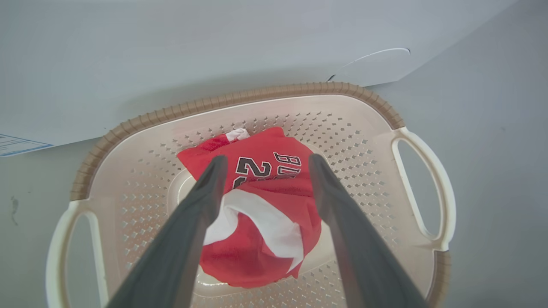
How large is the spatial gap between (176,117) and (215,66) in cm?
6.3

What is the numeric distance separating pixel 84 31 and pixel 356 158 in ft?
0.967

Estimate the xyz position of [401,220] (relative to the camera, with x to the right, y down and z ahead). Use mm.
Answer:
(144, 82, 234)

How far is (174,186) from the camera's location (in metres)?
0.283

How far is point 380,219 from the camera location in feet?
0.871

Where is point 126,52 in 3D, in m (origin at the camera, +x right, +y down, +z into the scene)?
(-0.110, -0.071, 0.155)

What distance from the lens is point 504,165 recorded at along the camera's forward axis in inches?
14.95

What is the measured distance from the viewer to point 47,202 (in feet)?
1.004

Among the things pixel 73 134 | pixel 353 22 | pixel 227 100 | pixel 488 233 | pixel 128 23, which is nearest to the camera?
pixel 128 23

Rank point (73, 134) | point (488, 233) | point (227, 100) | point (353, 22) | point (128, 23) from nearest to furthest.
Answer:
point (128, 23) < point (353, 22) < point (227, 100) < point (73, 134) < point (488, 233)

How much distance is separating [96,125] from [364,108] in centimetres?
32.3

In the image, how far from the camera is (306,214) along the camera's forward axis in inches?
7.79

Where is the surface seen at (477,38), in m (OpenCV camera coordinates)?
(0.447, -0.240, 0.437)

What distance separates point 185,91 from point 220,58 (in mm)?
67

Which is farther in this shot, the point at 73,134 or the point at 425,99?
the point at 425,99

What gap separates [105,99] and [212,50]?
129 mm

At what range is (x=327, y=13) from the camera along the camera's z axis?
15.9 centimetres

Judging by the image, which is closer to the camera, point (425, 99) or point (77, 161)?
point (77, 161)

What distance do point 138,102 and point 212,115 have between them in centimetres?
8.7

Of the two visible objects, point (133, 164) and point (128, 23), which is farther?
point (133, 164)

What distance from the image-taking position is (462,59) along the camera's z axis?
0.423 meters

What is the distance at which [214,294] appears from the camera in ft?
0.865

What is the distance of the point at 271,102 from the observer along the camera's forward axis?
8.80 inches
